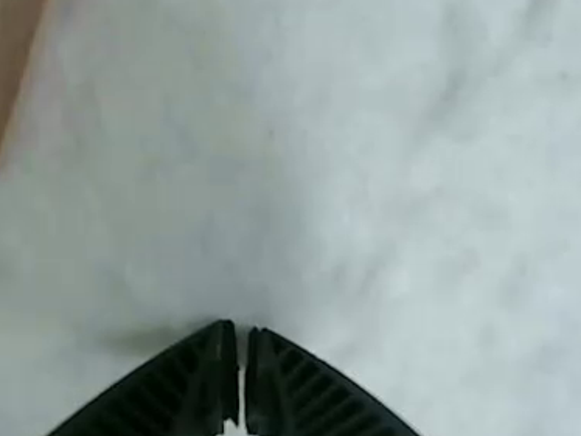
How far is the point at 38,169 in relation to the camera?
109mm

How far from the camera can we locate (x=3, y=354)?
0.378ft

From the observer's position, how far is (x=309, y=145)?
0.112 metres

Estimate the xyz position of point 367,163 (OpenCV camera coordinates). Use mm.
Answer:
(12, -9, 114)

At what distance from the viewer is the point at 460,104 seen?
11.4cm

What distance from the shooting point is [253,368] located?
0.114 metres

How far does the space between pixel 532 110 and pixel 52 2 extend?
0.075m

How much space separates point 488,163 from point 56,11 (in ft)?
0.232

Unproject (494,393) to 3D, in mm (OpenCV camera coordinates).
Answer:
(36, 31, 126)

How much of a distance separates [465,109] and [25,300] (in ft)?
0.253

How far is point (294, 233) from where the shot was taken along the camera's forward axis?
4.55 inches

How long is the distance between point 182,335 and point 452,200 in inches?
1.97

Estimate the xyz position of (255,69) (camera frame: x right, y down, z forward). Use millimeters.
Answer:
(-5, -23, 109)

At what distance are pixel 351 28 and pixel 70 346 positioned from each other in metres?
0.069

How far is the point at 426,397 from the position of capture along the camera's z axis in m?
0.125

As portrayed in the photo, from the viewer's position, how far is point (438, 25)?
11.0 centimetres

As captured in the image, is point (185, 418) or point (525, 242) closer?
point (185, 418)

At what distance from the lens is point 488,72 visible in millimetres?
113
